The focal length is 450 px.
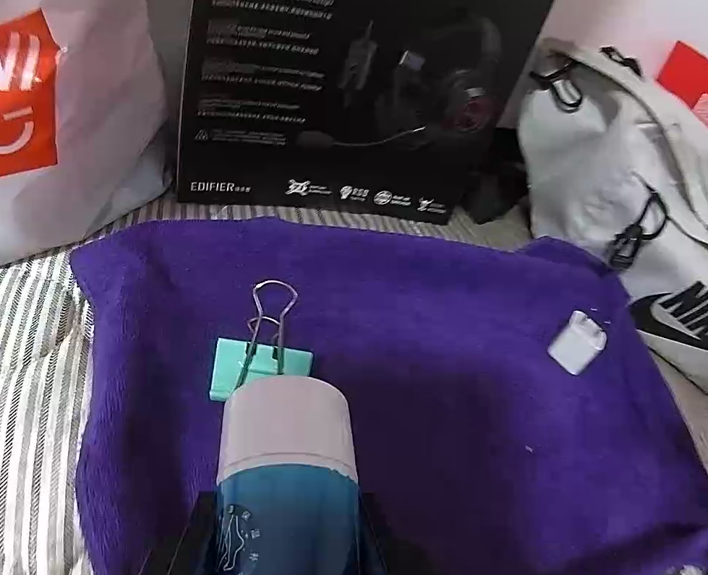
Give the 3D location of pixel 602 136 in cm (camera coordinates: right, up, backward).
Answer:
(18.4, 12.1, -27.9)

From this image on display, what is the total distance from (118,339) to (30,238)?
105mm

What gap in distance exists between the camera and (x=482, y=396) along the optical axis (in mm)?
227

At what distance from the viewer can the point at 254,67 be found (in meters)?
0.229

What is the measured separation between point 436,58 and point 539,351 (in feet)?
0.640

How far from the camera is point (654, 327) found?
1.037 ft

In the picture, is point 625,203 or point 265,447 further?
point 625,203

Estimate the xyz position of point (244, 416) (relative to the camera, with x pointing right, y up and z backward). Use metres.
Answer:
(-0.025, -0.030, -0.098)

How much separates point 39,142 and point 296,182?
0.171m

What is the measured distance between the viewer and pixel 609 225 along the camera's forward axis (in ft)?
0.952

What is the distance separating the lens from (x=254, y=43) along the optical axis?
0.218 m

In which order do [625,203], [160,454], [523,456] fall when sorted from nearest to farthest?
[160,454]
[523,456]
[625,203]

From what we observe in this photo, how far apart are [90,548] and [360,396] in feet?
0.448

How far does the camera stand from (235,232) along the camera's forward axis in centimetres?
21.7

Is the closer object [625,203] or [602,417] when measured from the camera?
[602,417]

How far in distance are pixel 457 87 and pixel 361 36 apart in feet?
0.236

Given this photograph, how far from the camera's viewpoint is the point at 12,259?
0.202 meters

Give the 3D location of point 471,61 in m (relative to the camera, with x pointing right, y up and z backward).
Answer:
(0.079, 0.149, -0.254)

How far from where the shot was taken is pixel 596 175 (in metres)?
0.288

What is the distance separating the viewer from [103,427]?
0.412 ft

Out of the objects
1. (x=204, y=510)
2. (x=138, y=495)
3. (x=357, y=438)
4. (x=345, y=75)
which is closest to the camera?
(x=204, y=510)

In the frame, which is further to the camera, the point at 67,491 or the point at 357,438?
the point at 357,438

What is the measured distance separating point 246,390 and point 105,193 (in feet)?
0.602
